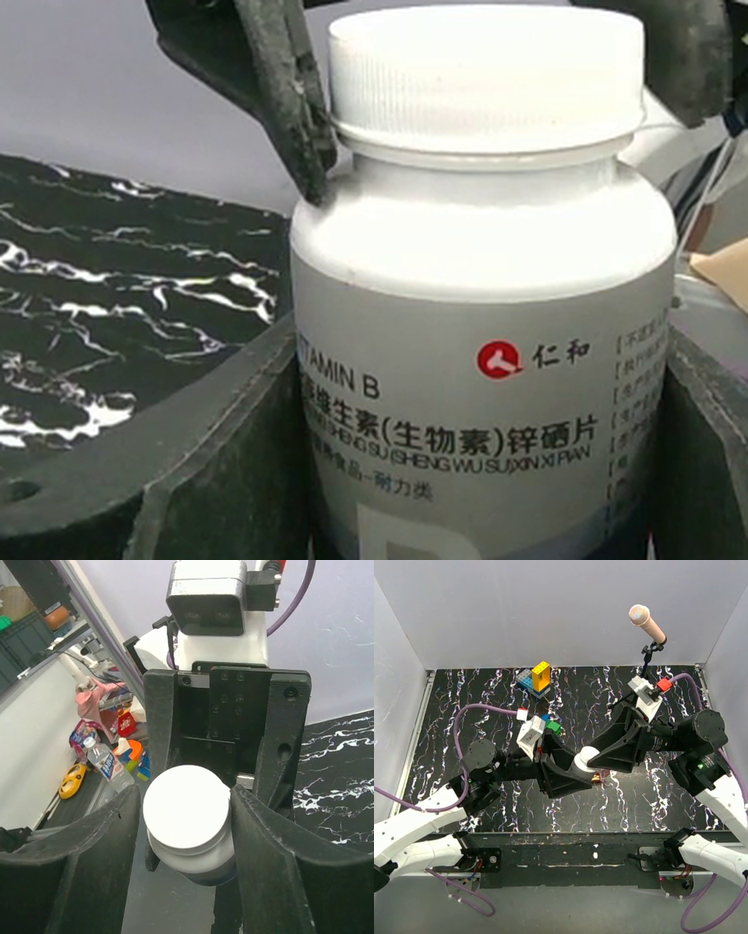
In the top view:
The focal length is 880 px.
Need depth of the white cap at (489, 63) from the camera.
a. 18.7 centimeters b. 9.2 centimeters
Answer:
b.
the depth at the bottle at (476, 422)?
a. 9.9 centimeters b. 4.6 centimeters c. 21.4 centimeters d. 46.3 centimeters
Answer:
a.
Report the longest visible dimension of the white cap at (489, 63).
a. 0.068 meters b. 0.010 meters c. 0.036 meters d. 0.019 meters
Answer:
c.
